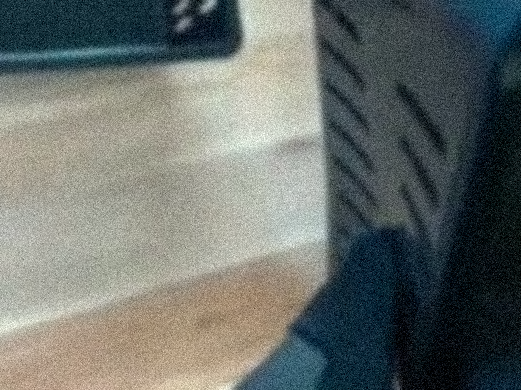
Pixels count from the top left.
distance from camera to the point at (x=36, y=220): 281 mm
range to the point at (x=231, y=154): 304 mm
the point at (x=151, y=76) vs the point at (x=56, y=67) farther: the point at (x=151, y=76)
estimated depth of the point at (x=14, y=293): 277 mm
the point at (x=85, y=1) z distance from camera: 288 mm
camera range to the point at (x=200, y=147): 301 mm
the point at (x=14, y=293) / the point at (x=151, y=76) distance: 98 mm
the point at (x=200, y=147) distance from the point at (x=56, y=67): 74 mm
